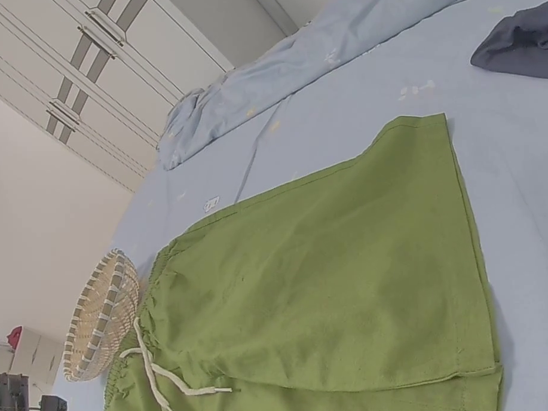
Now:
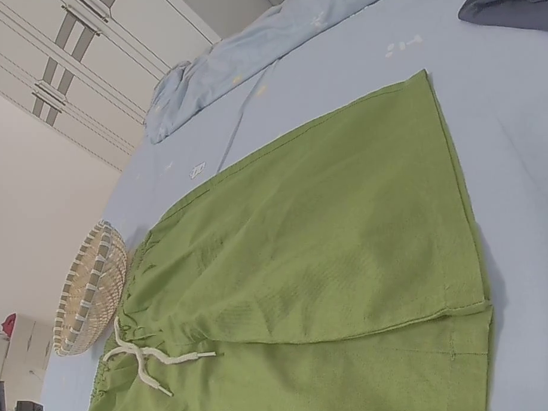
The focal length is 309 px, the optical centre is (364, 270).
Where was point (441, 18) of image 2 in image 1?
[454, 62]
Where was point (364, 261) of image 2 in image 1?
[380, 318]
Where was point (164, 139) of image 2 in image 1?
[178, 164]
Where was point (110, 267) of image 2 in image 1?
[123, 297]
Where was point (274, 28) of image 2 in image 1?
[289, 62]
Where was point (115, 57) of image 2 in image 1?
[131, 78]
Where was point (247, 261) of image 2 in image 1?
[265, 307]
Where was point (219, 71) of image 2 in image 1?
[234, 100]
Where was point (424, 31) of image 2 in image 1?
[438, 75]
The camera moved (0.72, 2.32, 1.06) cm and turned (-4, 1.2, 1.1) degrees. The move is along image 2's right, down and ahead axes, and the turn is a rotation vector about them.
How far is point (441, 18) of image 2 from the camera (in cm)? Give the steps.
Same point in image 1: (454, 62)
Lens distortion: too large to triangulate
Depth by eye ≈ 32.2 cm
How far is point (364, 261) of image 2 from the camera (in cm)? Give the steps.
Same point in image 1: (380, 318)
Lens distortion: small
Without the rotation = (380, 318) rotated by (4, -1.2, -1.1) degrees = (374, 296)
Disparity in y = 296 - 261 = 35 px
Pixels from centre = 296 - 270 = 26 px
Depth = (focal length · move down - pixels from centre · move ahead) / disparity = (309 · 2.32 - 26 · 1.06) / 35 = (716.88 - 27.56) / 35 = 689.32 / 35 = 19.7 cm
